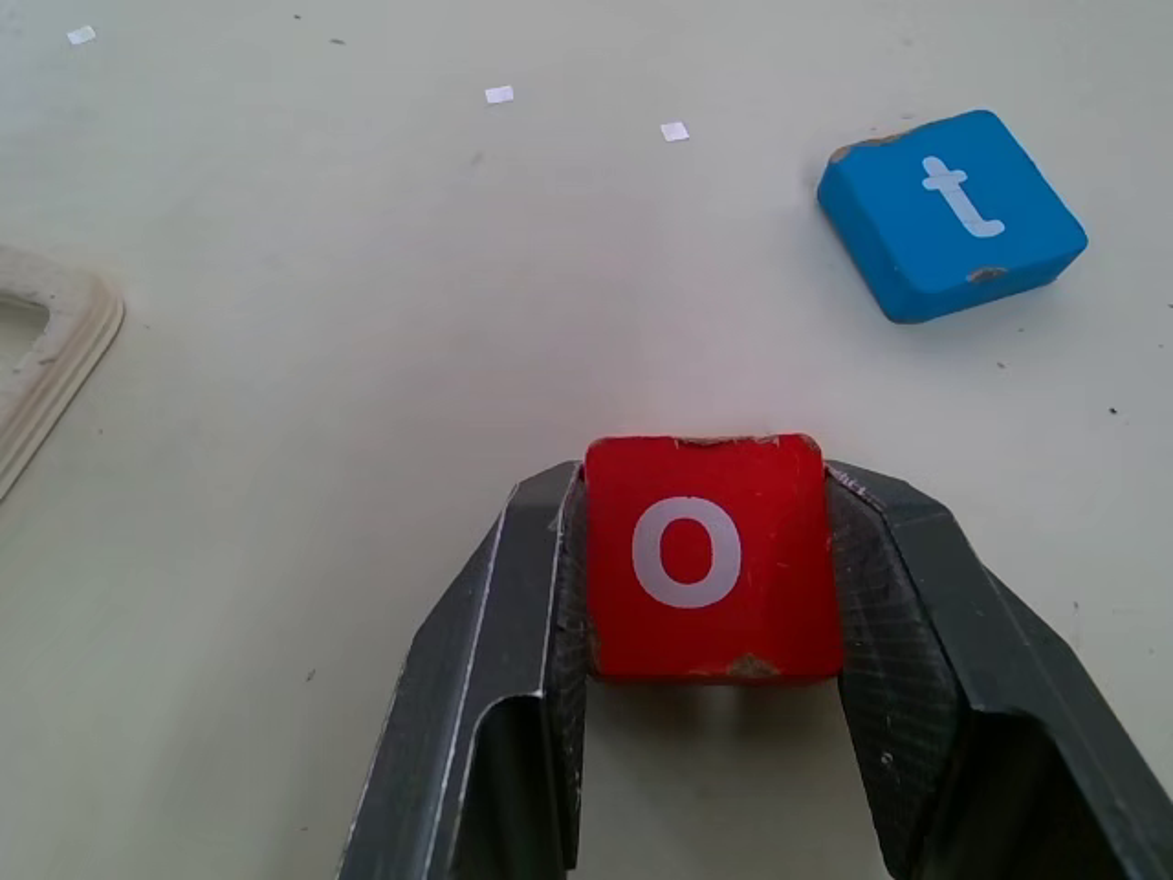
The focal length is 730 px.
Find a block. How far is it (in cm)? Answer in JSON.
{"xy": [950, 224], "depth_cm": 10.8}
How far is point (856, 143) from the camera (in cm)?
12.6
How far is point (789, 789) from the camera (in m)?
0.09
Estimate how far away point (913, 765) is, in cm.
6.4
